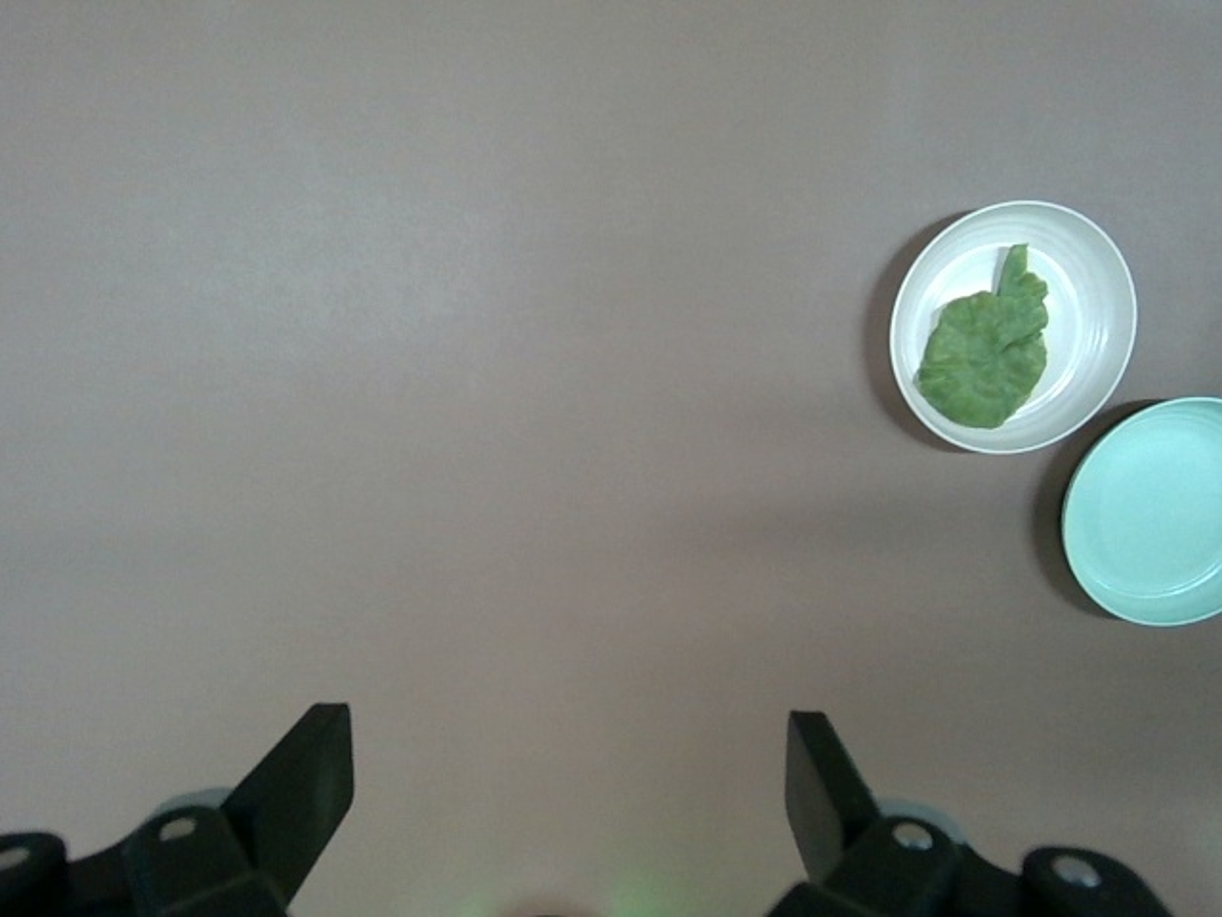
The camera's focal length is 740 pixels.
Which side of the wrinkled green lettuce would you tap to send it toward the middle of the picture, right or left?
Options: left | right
right
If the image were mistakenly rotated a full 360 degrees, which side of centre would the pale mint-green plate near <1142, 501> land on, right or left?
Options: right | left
right
